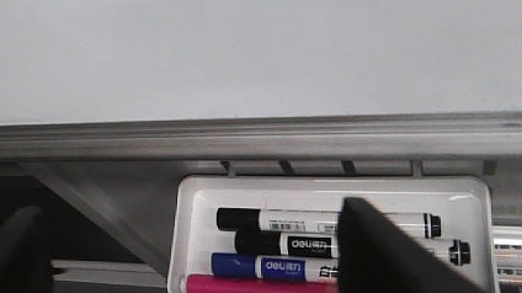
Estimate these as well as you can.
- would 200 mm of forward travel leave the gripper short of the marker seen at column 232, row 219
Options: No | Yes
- Yes
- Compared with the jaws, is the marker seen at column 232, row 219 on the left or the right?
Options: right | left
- right
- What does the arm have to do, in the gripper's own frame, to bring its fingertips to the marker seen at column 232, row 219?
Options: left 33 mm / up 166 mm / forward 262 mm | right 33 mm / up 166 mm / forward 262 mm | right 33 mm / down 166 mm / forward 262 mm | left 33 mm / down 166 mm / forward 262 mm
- right 33 mm / down 166 mm / forward 262 mm
